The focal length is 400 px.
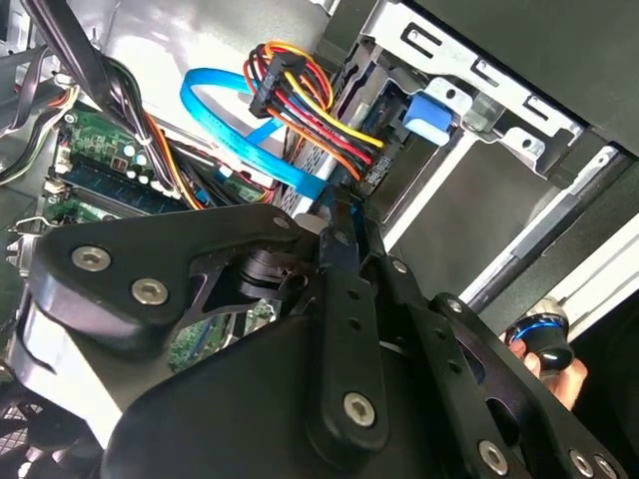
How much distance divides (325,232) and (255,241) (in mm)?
26

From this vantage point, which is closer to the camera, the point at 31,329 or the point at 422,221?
the point at 31,329

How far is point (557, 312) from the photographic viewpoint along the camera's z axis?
40.2 centimetres

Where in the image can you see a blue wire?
[255,140]

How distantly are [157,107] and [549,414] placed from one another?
0.977 ft

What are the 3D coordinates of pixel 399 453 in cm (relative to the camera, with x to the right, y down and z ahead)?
(1.4, 3.7, 6.7)

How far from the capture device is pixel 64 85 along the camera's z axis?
0.23 metres

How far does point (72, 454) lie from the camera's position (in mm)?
308

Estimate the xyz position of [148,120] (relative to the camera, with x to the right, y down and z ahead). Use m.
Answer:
(-0.098, -0.068, 0.228)

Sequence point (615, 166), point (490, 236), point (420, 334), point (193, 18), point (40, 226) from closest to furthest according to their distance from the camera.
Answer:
point (420, 334), point (615, 166), point (490, 236), point (193, 18), point (40, 226)

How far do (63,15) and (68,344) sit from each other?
5.62 inches

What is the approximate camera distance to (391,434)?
0.229ft

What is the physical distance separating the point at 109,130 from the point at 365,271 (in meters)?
0.24

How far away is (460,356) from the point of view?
8.8 cm

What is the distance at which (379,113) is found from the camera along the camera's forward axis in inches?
5.98

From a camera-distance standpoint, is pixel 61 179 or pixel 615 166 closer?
pixel 615 166

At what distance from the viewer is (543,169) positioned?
0.15 metres

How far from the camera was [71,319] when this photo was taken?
6.4 cm
